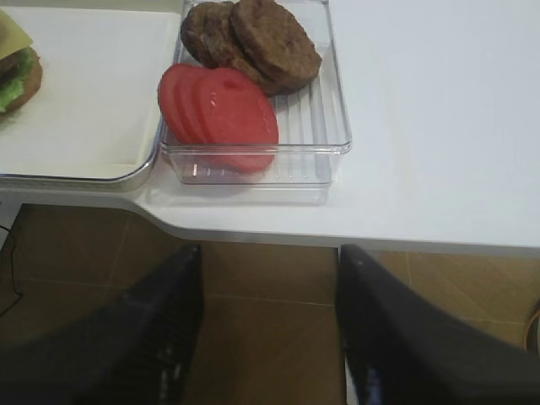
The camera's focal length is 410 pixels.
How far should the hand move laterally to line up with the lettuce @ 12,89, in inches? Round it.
Estimate: 8 in left.

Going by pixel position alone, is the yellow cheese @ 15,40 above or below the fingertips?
The yellow cheese @ 15,40 appears above the fingertips in the photo.

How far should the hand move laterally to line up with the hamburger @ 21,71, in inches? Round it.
Estimate: 8 in left.

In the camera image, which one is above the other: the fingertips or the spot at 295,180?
In the camera image, the spot at 295,180 is above the fingertips.

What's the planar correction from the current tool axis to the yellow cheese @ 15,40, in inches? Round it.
You'd move 8 in left and 2 in up.

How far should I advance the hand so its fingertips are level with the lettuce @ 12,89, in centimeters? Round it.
24 cm ahead.

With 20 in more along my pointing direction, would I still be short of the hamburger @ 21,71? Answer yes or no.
no

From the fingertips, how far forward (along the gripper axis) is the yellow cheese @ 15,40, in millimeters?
251 mm forward.

